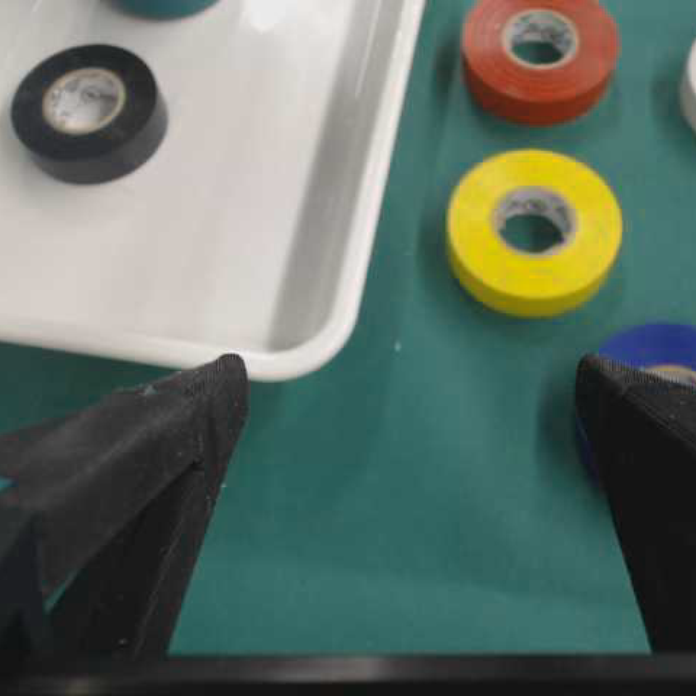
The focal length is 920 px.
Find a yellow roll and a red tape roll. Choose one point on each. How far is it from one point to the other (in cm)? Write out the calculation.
Yellow roll: at (524, 181), depth ≈ 40.2 cm
Red tape roll: at (527, 93), depth ≈ 42.2 cm
Offset across the image ≈ 4.4 cm
Depth offset = 42.2 - 40.2 = 2.0 cm
Total distance = √(offset across the image² + depth offset²) = √(4.4² + 2.0²) = 4.8 cm
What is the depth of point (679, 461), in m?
0.116
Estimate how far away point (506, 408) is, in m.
0.377
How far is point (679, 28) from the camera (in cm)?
46.1
